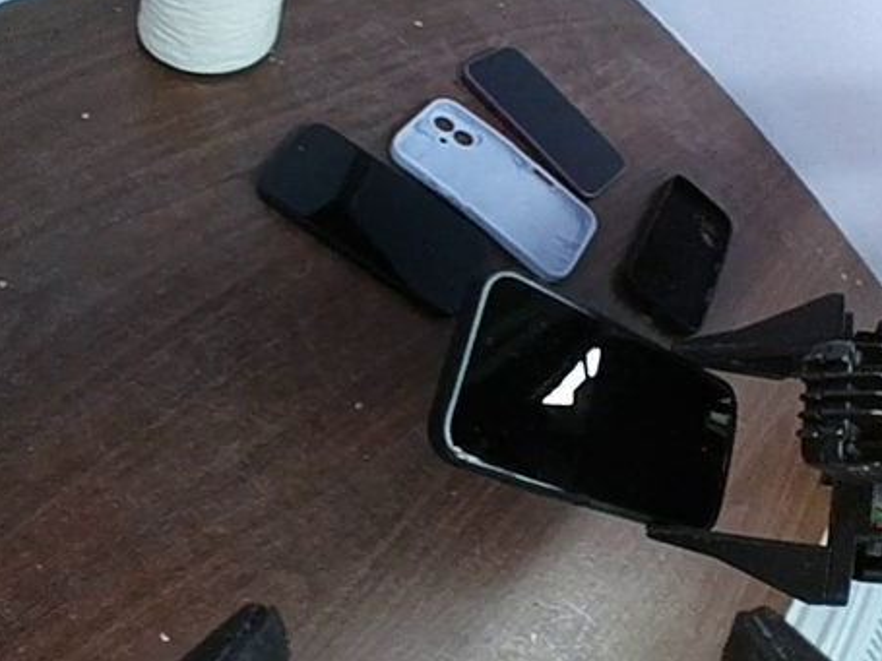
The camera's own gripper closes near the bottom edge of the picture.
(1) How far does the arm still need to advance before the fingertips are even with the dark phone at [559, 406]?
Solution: Ignoring sideways offset, the dark phone at [559, 406] is ahead of the fingertips along the approach axis by 5.4 inches.
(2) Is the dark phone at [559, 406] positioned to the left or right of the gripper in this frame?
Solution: In the photo, the dark phone at [559, 406] is found to the right of the gripper.
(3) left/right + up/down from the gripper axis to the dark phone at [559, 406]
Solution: The sideways and vertical offset from the gripper's axis to the dark phone at [559, 406] is 0.7 inches to the right and 1.6 inches down.
